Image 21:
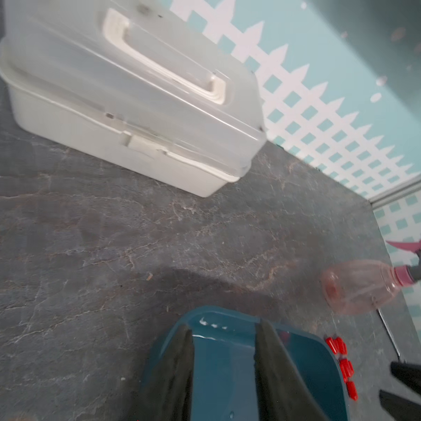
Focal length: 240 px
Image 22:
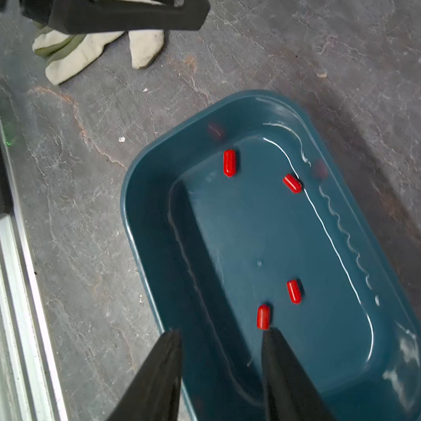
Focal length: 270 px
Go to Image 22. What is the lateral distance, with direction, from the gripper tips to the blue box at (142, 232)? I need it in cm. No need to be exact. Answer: 7 centimetres to the left.
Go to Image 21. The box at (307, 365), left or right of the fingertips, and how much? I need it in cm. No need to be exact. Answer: 12 centimetres to the right.
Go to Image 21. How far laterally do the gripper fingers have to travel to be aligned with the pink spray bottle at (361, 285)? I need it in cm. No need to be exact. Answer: 24 centimetres to the right.
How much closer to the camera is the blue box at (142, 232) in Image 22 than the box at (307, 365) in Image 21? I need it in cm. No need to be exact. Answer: 8 centimetres.
